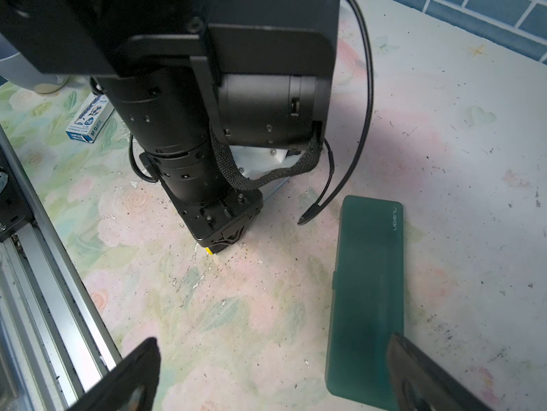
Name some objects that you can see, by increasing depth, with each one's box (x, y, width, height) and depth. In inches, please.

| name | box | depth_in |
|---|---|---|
| green pencil case | [325, 196, 79, 214] | 9.2 |
| blue and white box | [66, 93, 48, 50] | 15.9 |

